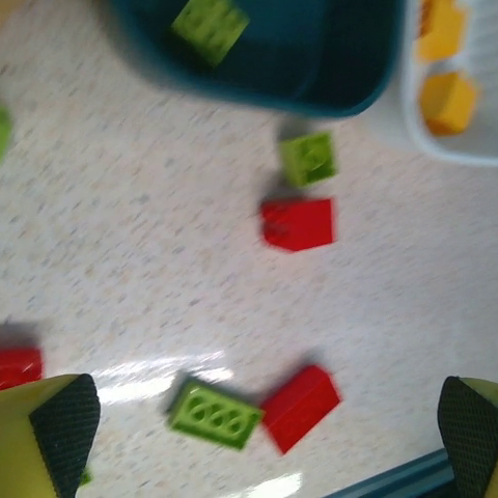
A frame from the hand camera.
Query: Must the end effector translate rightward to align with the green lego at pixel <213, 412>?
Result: no
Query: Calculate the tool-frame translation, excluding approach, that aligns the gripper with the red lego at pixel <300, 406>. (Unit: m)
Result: 0.024 meters right; 0.165 meters down
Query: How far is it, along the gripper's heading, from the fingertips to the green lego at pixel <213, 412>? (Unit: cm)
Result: approx. 12.5 centimeters
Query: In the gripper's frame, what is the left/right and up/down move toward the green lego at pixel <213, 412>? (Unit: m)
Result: 0.037 meters left; 0.150 meters down
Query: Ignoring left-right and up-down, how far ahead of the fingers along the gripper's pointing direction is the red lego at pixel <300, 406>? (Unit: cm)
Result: approx. 14.4 centimeters
